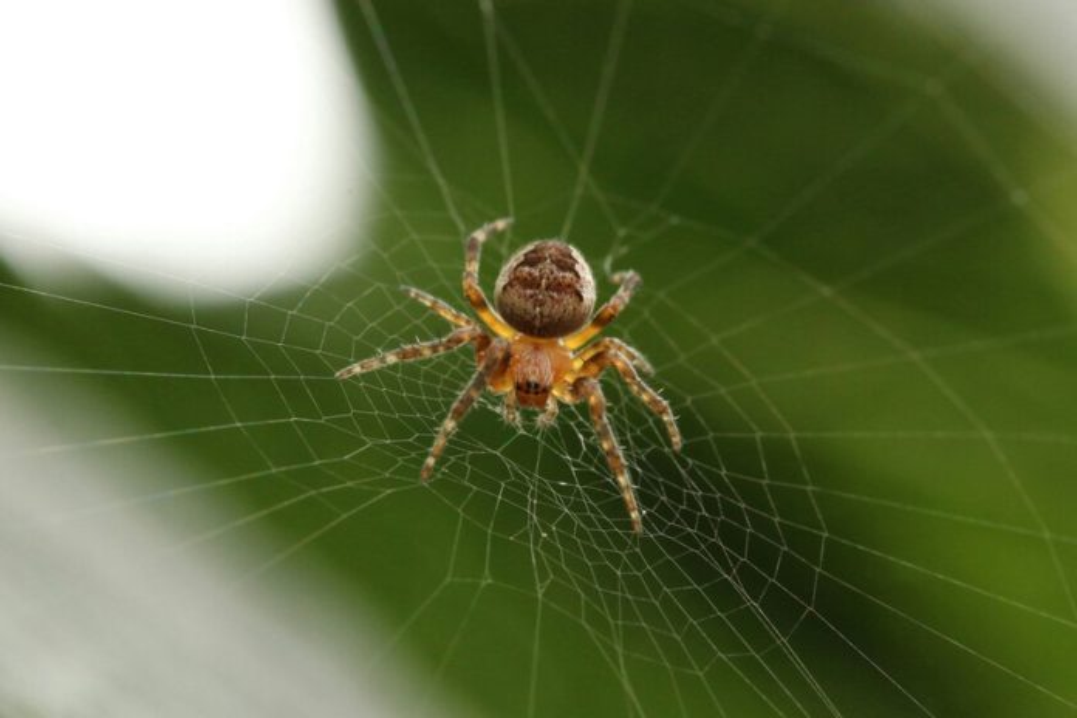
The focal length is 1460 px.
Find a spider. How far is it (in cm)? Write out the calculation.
Pixel: (537, 345)
Endpoints: (404, 287), (680, 432)
Size in the image = √((680 − 404)² + (432 − 287)²) = 312 px
Actual size ≈ 1.4 cm
Depth = focal length × actual size ÷ size in the image = 1460 × 1.4 ÷ 312 = 6.6 cm
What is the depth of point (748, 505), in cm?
4.5
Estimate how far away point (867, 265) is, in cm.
4.6
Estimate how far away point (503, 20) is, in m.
0.05
